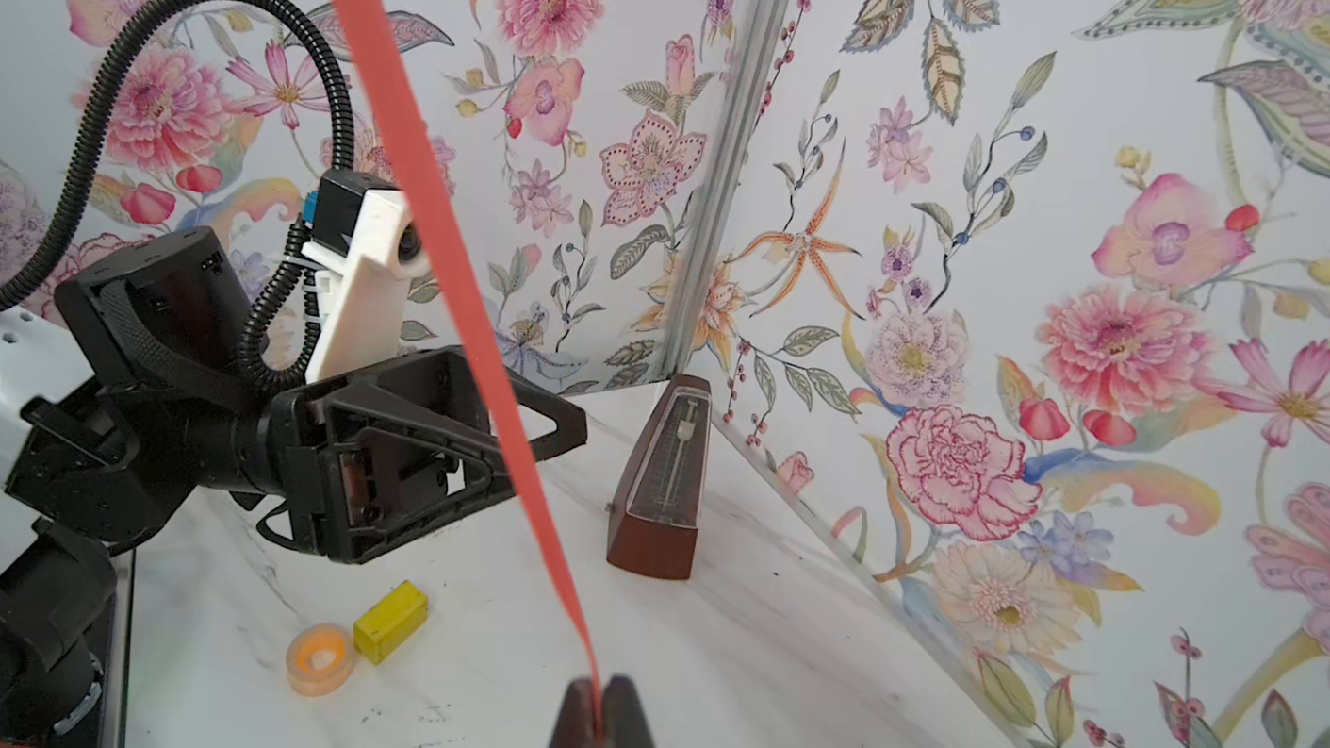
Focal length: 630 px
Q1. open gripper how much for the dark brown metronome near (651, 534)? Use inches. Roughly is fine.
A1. Something like 3 inches.

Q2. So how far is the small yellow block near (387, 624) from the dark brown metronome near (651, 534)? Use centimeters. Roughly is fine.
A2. Looks like 27 centimeters.

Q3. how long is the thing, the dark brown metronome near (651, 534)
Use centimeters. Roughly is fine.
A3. around 20 centimeters

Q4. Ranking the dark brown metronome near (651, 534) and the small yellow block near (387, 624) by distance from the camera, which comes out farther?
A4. That's the dark brown metronome.

